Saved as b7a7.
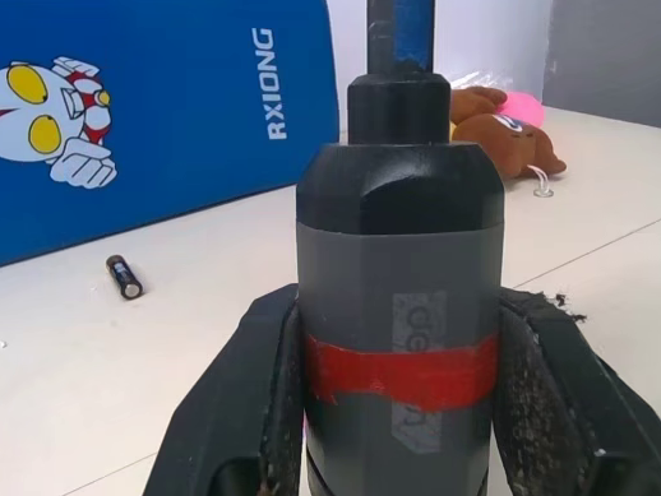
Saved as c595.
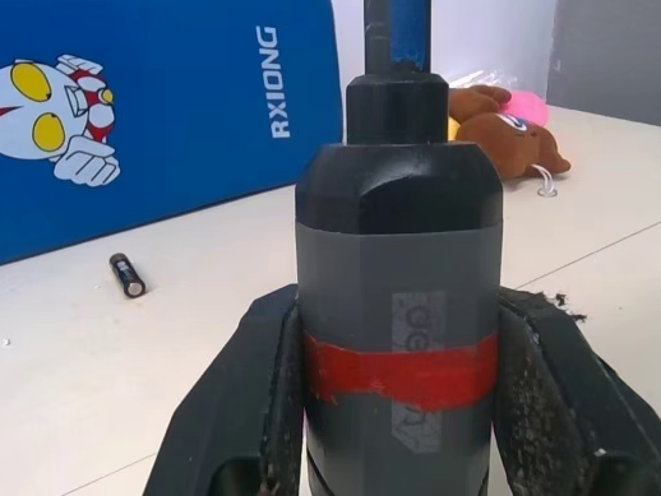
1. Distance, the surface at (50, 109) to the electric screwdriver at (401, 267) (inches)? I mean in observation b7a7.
14.2
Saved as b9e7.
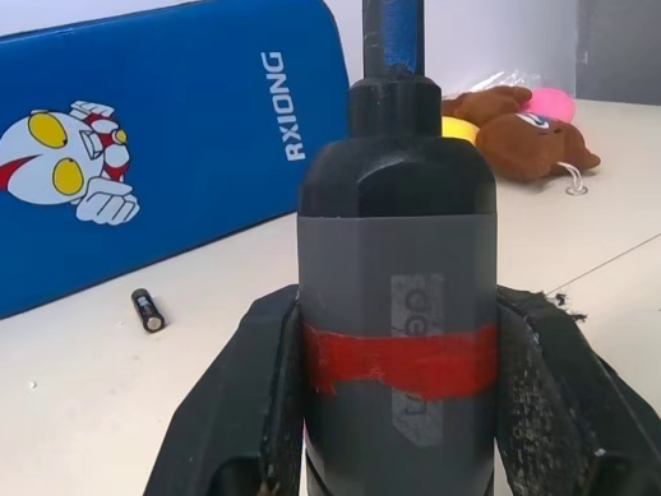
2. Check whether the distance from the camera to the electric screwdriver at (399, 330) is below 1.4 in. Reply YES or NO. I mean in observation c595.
NO
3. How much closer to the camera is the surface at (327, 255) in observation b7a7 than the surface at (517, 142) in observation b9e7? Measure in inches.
13.9
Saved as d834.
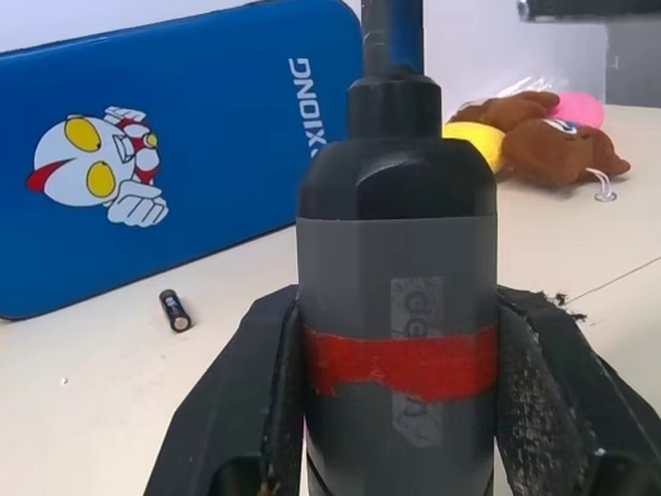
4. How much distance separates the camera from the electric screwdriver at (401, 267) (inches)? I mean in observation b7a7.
2.8
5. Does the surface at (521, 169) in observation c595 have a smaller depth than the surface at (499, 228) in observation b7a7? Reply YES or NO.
NO
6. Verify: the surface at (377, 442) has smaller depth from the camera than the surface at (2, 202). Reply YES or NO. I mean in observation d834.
YES
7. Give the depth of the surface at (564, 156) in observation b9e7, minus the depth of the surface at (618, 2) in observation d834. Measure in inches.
12.9
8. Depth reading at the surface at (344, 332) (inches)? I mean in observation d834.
3.1
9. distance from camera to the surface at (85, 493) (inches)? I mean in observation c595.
7.8
